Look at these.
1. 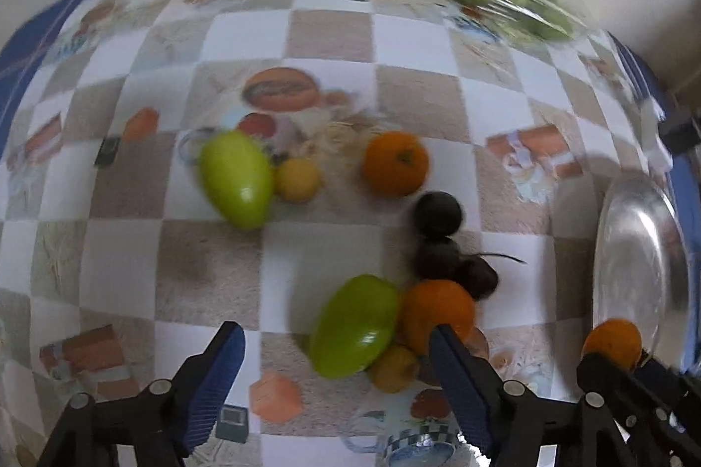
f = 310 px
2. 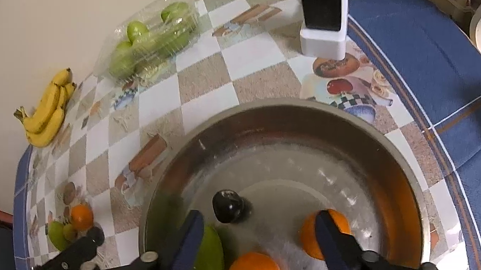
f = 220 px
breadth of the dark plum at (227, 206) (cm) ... 2.9
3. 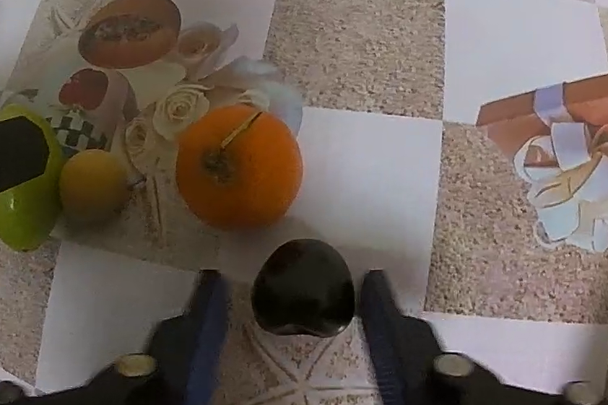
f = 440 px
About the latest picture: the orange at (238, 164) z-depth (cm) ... 11.5
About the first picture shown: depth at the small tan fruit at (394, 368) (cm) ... 13.9
